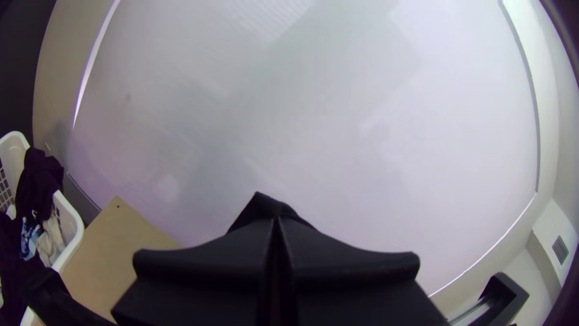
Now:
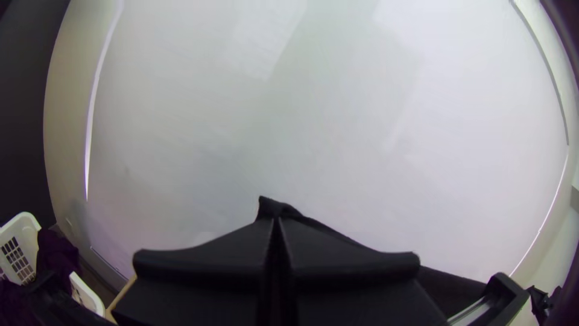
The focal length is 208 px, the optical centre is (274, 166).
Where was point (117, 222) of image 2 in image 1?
[101, 148]
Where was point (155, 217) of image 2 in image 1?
[141, 144]
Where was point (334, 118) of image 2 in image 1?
[319, 87]
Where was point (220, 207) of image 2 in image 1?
[205, 142]
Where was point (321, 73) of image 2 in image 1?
[318, 50]
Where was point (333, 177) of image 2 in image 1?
[307, 134]
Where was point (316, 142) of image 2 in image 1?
[300, 103]
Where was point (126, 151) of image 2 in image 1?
[127, 80]
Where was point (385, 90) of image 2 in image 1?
[367, 78]
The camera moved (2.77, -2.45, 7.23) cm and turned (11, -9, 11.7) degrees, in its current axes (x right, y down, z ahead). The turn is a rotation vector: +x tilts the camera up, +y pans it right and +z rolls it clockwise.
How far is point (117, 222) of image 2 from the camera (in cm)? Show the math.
In image 1: (101, 148)
Lens distortion: too large to triangulate
Depth by eye ≈ 50.6 cm
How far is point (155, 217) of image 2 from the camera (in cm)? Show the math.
In image 1: (141, 144)
Lens distortion: too large to triangulate
Depth by eye ≈ 46.2 cm
